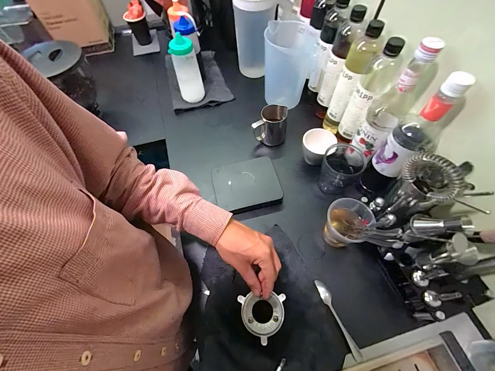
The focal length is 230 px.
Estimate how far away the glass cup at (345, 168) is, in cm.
56.2
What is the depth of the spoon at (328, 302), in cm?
44.1
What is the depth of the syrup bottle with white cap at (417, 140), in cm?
45.1
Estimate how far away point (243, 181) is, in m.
0.565
